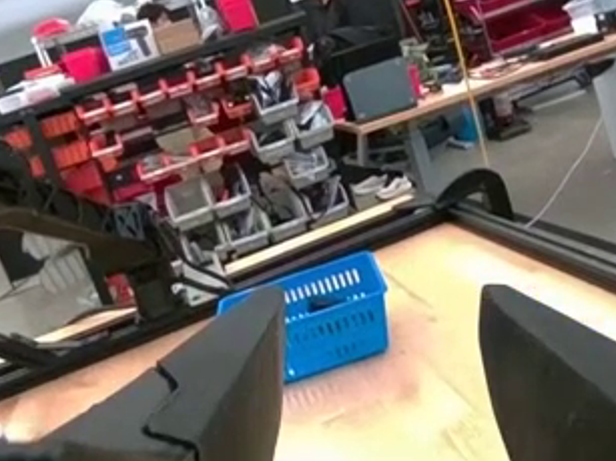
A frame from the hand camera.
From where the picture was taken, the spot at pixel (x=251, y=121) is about 2367 millimeters away.
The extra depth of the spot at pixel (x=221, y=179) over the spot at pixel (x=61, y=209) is 1852 millimeters.
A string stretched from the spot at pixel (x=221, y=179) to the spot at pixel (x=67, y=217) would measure 1856 millimeters.
